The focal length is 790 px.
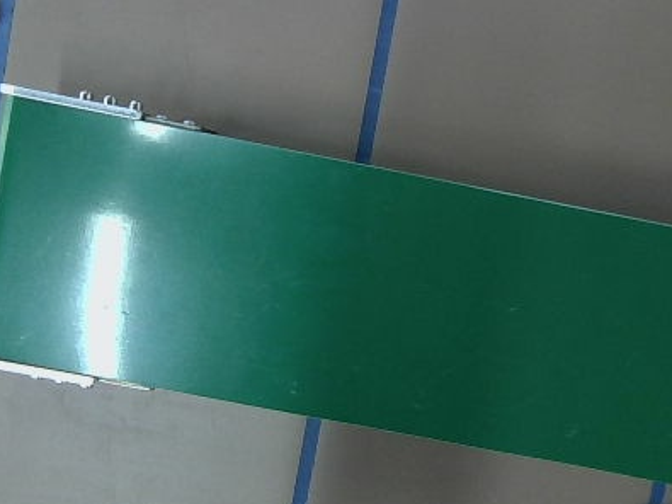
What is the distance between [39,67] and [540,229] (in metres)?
0.33

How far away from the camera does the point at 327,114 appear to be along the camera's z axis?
1.679 feet

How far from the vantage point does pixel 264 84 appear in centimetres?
50.9

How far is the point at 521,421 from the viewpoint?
0.46 m

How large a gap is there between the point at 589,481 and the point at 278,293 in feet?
0.86

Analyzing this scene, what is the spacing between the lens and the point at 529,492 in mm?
541

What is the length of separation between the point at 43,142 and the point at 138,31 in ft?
0.36

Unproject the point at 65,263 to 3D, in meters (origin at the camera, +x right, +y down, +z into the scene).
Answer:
(-0.154, 0.006, 0.446)

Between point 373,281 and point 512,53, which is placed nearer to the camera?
point 373,281

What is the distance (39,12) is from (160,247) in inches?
7.25

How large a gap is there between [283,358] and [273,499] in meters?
0.14

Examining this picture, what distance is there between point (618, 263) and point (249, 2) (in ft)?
0.92

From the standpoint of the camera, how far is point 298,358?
45.3 cm

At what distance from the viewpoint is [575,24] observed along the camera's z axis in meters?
0.51

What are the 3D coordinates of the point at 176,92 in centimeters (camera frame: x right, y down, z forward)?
(-10.4, -10.3, 50.8)

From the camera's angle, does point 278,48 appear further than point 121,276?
Yes

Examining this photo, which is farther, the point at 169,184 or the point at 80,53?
the point at 80,53

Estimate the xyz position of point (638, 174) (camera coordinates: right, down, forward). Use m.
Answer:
(0.200, -0.051, 0.521)

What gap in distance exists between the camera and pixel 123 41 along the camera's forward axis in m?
0.50

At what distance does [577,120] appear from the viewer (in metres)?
0.52

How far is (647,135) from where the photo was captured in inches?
20.41
